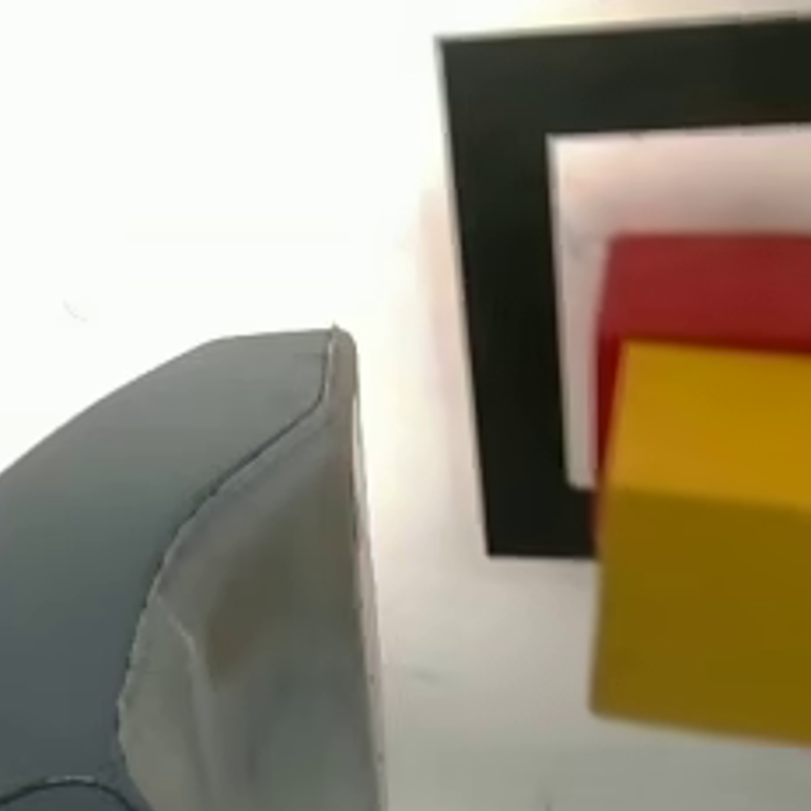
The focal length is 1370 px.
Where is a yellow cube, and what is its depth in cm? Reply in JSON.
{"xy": [774, 501], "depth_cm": 17.1}
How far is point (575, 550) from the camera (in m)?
0.276
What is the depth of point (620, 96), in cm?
22.5
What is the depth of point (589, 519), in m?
0.271
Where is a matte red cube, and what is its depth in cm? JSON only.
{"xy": [679, 291], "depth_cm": 21.6}
